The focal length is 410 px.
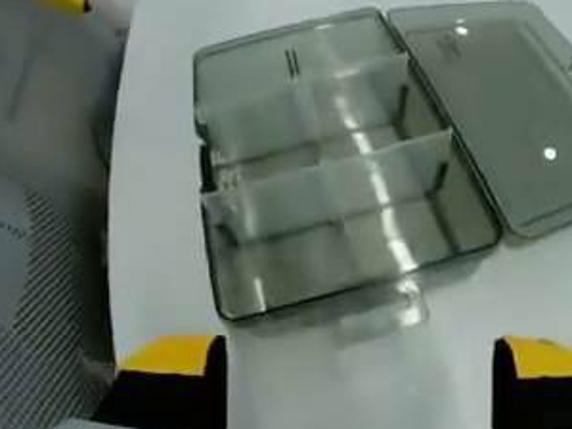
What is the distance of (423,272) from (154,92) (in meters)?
0.236

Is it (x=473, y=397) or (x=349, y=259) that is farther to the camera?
(x=349, y=259)

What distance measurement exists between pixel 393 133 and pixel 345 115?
3.2 cm

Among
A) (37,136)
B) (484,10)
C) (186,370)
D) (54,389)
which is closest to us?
(186,370)

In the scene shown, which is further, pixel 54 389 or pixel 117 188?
pixel 117 188

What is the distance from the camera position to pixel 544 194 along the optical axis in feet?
0.531

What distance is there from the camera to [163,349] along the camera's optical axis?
99mm

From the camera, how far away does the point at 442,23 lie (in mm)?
226

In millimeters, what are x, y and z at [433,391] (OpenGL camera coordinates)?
(62, -82, -162)

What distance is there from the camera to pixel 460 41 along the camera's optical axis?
21.8 cm

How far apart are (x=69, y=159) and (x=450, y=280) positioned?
261mm

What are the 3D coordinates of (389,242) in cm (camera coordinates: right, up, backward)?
(5.1, -1.4, -19.8)

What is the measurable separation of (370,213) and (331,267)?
0.035 metres

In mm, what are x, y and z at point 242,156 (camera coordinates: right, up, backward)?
(-27, 34, -239)

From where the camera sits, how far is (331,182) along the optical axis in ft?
0.584

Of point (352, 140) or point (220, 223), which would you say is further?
point (352, 140)

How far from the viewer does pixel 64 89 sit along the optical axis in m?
0.274

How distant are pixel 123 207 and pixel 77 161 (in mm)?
69

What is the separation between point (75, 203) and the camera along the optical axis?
0.850ft

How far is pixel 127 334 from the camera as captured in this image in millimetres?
204

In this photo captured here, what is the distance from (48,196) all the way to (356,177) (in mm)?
206

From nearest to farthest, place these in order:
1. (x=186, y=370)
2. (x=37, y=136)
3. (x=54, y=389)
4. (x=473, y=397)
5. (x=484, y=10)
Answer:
(x=186, y=370) → (x=473, y=397) → (x=54, y=389) → (x=484, y=10) → (x=37, y=136)

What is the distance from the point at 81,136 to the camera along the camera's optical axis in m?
0.280
